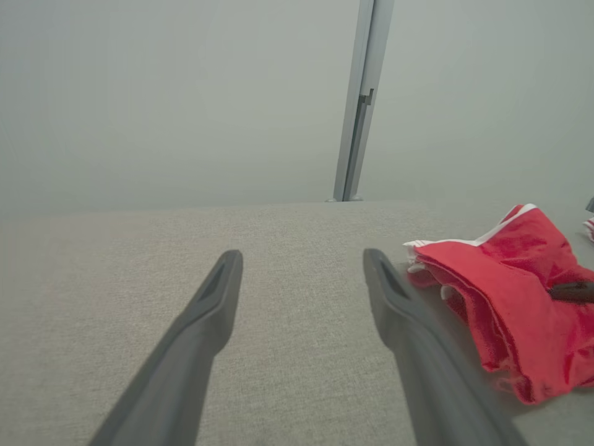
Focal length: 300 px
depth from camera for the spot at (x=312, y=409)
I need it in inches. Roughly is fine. 7 inches
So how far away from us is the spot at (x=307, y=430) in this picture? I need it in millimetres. 165 millimetres
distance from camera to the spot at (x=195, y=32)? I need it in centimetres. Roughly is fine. 54 centimetres
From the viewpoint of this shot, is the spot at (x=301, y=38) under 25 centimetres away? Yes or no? no
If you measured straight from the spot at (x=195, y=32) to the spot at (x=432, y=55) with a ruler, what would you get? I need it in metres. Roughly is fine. 0.50 metres
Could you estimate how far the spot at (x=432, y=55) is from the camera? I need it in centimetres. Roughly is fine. 67 centimetres
